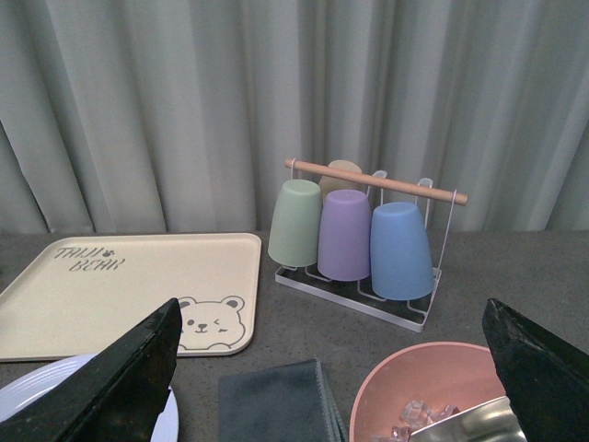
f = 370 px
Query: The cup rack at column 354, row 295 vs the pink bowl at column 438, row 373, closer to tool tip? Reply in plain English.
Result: The closer one is the pink bowl.
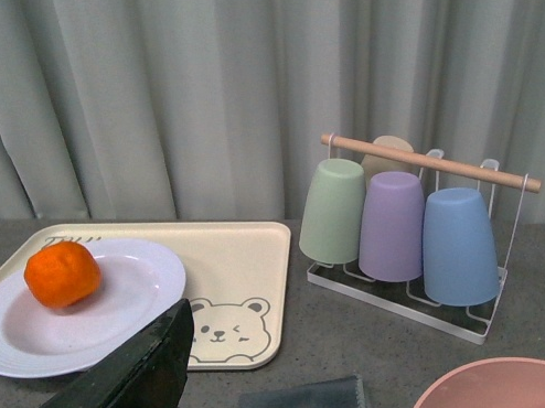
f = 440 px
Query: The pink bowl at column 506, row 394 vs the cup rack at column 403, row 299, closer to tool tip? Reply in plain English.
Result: The closer one is the pink bowl.
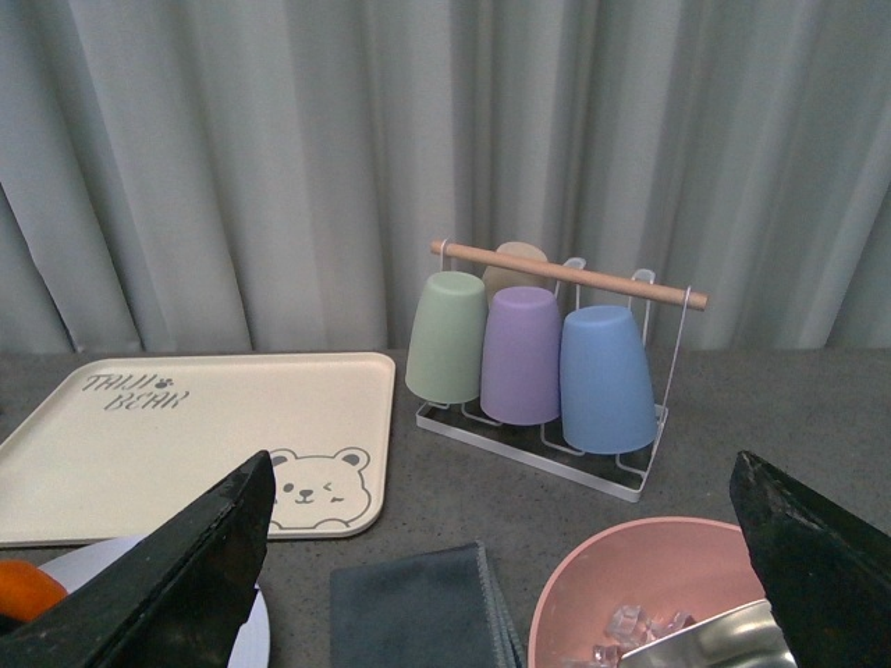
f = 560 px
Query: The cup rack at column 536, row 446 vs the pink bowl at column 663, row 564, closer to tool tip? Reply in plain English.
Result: The closer one is the pink bowl.
